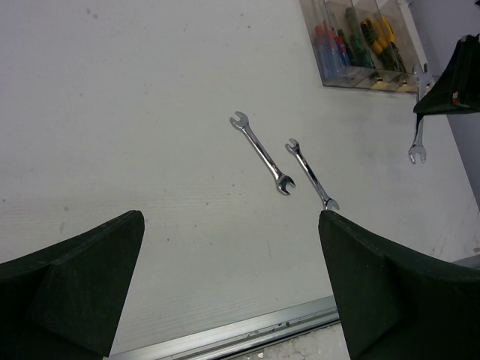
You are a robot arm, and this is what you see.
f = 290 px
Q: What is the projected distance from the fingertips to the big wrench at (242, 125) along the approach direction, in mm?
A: 279 mm along the approach axis.
